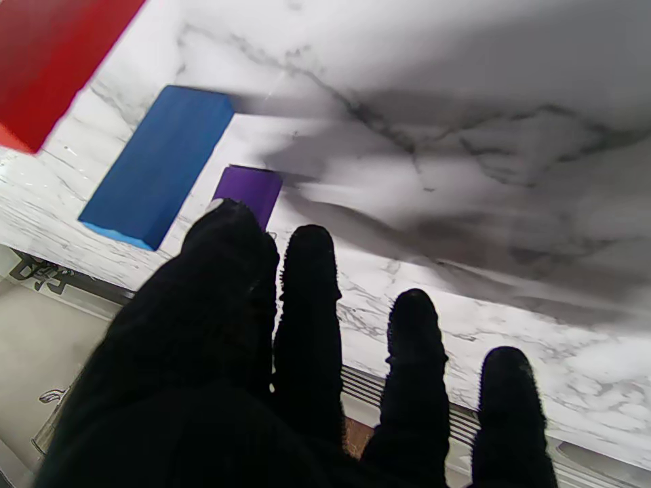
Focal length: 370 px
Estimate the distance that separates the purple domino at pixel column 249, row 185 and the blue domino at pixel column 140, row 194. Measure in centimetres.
~3.4 cm
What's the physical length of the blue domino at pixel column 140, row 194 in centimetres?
It's about 4.3 cm long.
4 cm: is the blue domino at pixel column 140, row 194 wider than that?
nope
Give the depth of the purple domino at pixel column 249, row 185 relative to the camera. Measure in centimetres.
Approximately 11.2 cm.
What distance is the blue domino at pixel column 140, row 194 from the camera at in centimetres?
I'd estimate 8.6 cm.
